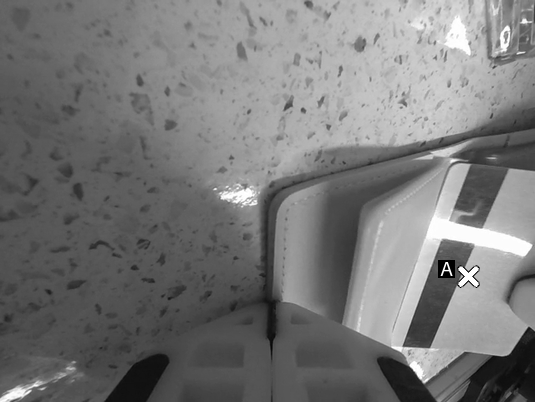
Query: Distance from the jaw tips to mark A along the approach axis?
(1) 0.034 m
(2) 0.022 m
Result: (1)
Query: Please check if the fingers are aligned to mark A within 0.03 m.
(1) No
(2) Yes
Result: (1)
